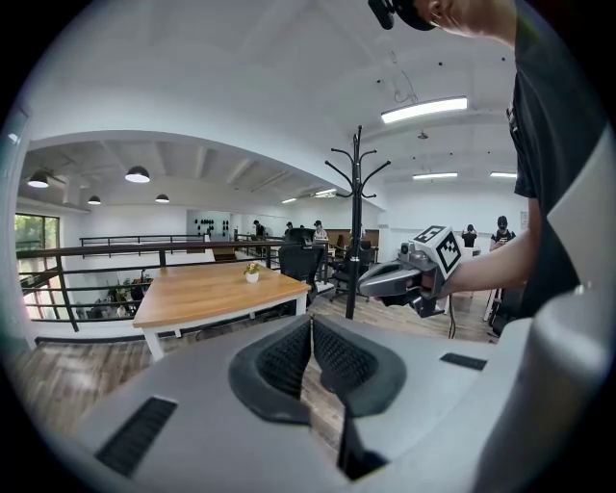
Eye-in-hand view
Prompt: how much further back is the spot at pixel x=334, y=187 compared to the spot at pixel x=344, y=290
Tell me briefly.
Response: Something like 1.3ft.

